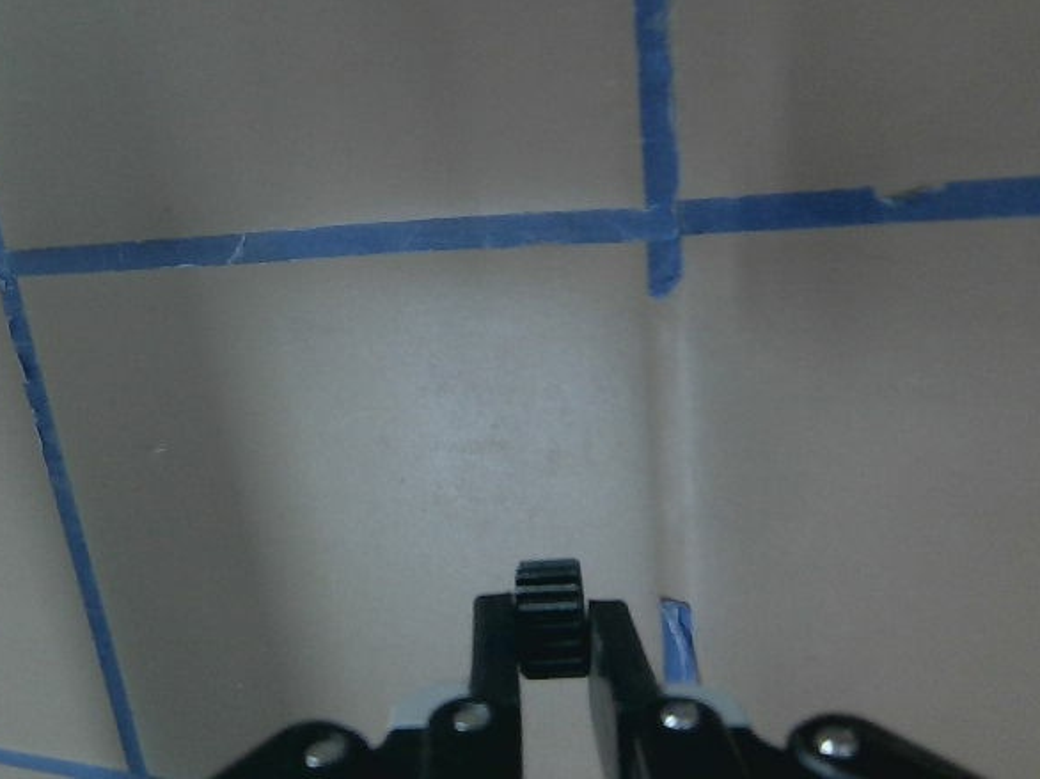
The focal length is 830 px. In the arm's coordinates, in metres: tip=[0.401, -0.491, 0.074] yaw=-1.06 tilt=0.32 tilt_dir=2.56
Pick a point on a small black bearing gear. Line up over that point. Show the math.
Small black bearing gear: at (547, 611)
Spot straight below the gripper: (611, 484)
Offset right in the image: about 0.003 m
Offset up in the image: about 0.017 m (measured in the arm's xy plane; from this camera angle, the point appears below the landing spot)
Image right, in the arm's axes = (cos(yaw), sin(yaw)) = (cos(-1.06), sin(-1.06)) = (0.489, -0.872)
Image up, in the arm's axes = (-sin(yaw), cos(yaw)) = (0.872, 0.489)
Move = offset right * image right + offset up * image up = 0.003 * (0.489, -0.872) + 0.017 * (0.872, 0.489) = (0.016, 0.006) m
Target = tip + move = (0.401, -0.491) + (0.016, 0.006) = (0.417, -0.485) m
Distance to move = sqrt(0.016^2 + 0.006^2) = 0.017 m
Lined up before moving (within 0.02 m)? 0.017 < 0.02, so yes
